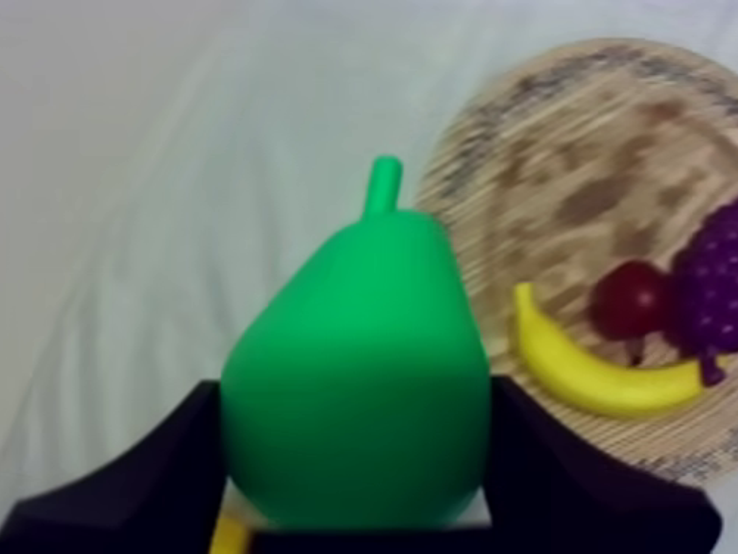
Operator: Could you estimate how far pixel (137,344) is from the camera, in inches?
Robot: 18.3 inches
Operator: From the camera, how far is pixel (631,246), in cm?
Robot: 36.8 centimeters
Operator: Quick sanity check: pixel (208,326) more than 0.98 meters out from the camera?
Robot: Nope
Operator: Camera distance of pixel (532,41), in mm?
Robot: 401 millimeters
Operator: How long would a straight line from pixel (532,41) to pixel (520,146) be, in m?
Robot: 0.090 meters
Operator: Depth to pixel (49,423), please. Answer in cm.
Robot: 48.5 centimeters
